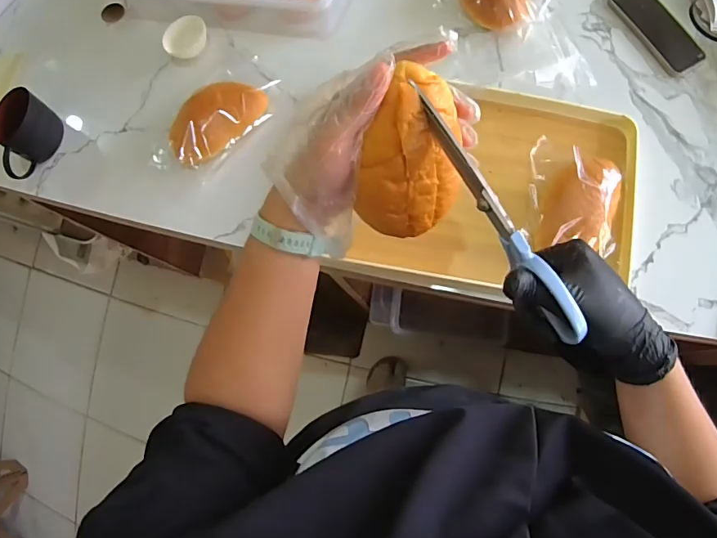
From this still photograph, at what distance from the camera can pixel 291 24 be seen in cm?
59.2

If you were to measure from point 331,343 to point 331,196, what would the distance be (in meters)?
0.724

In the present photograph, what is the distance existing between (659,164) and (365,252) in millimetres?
364

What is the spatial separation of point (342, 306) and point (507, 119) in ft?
2.328

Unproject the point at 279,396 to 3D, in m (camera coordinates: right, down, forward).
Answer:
(-0.064, 0.102, 0.390)

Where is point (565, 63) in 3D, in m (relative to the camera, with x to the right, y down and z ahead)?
(0.232, -0.232, 0.503)

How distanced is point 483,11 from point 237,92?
31.7 cm

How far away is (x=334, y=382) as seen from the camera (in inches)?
52.29

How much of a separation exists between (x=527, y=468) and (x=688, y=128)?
510 millimetres

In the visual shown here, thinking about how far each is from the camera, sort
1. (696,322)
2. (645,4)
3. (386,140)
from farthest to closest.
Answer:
(645,4) → (696,322) → (386,140)

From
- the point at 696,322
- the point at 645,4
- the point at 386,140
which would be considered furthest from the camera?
the point at 645,4

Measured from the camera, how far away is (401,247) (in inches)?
20.68

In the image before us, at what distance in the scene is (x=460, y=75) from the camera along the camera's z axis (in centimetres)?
55.8

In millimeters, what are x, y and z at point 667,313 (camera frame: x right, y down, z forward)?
(341, 55, 484)

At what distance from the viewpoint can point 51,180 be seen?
621 mm

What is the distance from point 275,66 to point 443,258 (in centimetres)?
32.4

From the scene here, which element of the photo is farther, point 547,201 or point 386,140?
point 547,201

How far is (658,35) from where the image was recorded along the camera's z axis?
0.538 m

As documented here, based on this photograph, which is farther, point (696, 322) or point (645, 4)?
point (645, 4)

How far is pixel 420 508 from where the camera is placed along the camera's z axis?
0.214m

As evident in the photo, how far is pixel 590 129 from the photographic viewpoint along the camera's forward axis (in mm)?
530

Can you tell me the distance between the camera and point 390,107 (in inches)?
11.27

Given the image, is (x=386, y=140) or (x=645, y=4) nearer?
(x=386, y=140)
